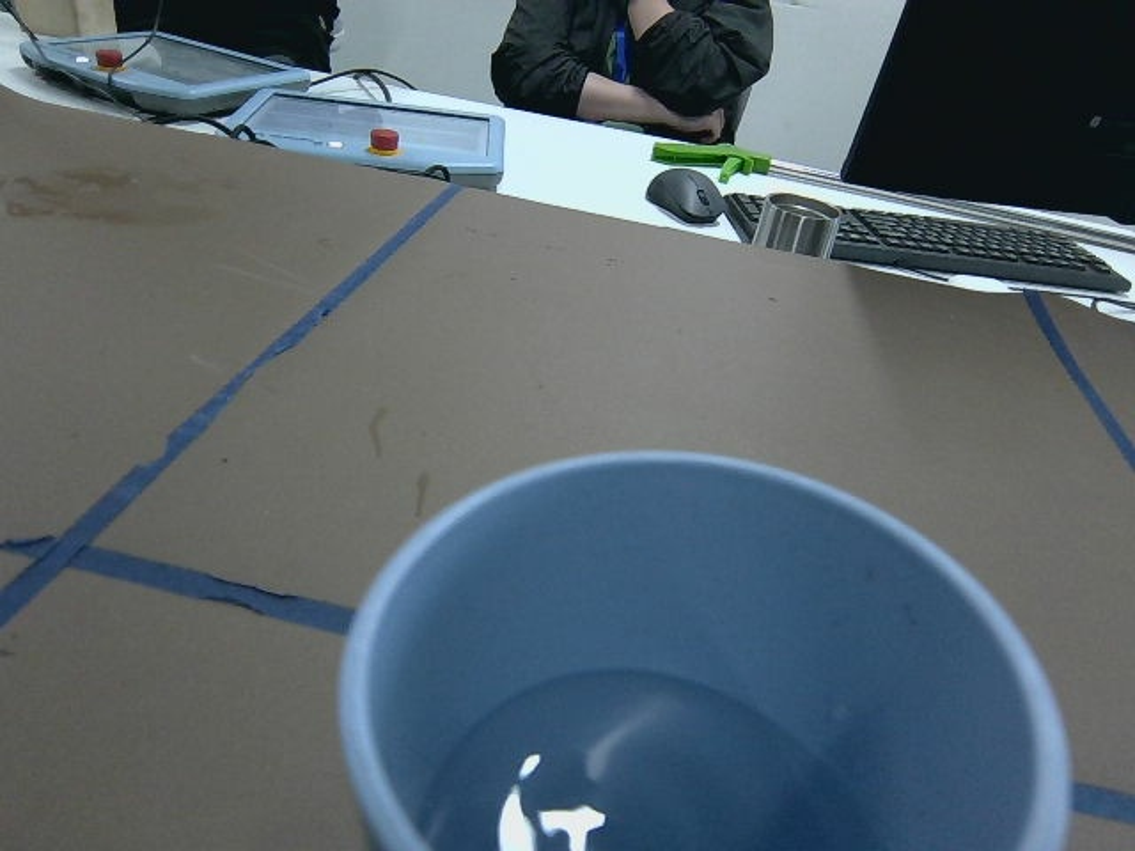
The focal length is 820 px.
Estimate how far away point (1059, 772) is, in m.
0.136
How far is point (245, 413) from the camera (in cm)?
32.2
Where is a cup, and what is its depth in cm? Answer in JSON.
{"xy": [798, 222], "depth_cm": 58.9}
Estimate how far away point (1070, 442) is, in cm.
40.0
